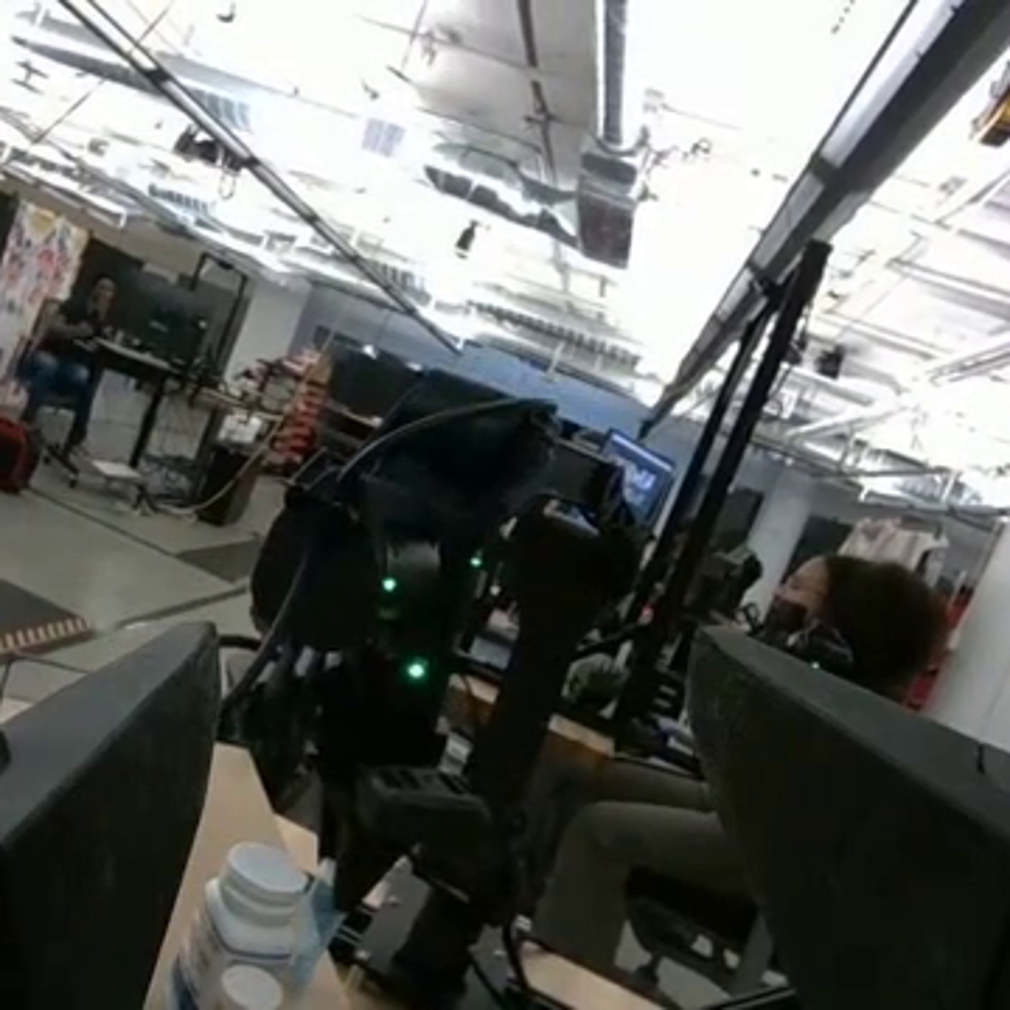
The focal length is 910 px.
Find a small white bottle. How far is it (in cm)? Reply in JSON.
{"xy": [251, 916], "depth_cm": 40.6}
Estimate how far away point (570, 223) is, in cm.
556.4
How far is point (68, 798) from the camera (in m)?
0.065
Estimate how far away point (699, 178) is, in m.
4.685
